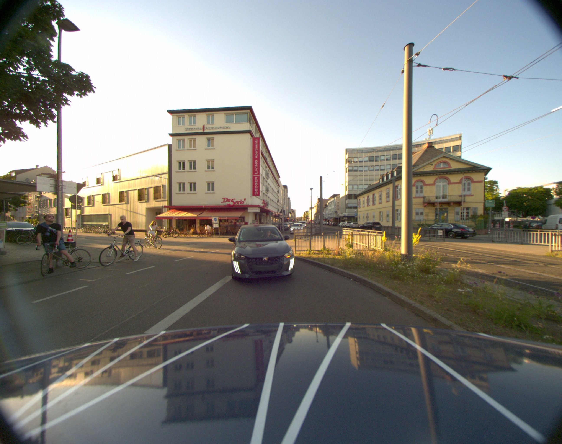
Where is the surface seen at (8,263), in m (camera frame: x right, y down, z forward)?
(-11.10, 1.58, 8.01)

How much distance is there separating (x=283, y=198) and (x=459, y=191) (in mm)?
56324

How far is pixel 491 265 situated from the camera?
22.8 feet

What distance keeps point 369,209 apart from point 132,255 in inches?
1885

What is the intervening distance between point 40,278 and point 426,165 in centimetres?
3925

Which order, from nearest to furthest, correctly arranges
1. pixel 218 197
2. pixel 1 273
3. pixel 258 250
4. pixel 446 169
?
pixel 258 250, pixel 1 273, pixel 218 197, pixel 446 169

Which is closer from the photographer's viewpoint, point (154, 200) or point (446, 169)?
point (154, 200)

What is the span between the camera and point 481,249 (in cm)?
1112

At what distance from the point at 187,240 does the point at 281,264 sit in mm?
15685

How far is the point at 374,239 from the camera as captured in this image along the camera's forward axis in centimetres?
866

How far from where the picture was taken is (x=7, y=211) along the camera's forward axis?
48.0ft

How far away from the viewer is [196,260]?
8729mm

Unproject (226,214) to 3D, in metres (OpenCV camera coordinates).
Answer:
(-6.41, -1.11, 22.70)

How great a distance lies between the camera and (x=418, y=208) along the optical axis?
100 feet

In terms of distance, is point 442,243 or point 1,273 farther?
point 442,243

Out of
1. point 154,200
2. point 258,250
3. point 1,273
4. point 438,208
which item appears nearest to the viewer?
point 258,250

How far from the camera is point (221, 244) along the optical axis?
14.6 metres

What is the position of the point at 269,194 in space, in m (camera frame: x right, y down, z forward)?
(-2.69, -6.12, 41.12)

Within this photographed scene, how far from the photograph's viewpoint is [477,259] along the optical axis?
8.14m

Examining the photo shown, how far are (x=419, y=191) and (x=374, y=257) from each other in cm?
2992

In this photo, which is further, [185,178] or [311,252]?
[185,178]

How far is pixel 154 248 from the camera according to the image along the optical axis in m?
11.5

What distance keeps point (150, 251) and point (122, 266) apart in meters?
3.73
